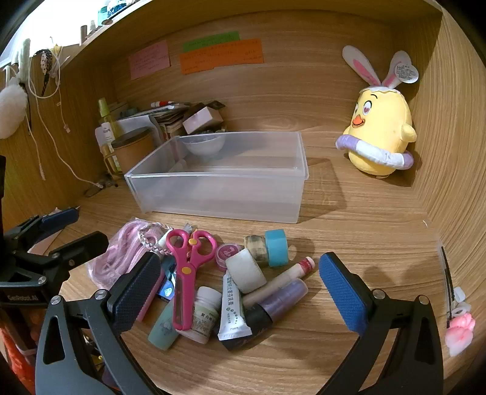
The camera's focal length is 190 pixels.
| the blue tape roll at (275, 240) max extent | 0.04 metres |
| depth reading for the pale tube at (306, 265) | 0.17 metres |
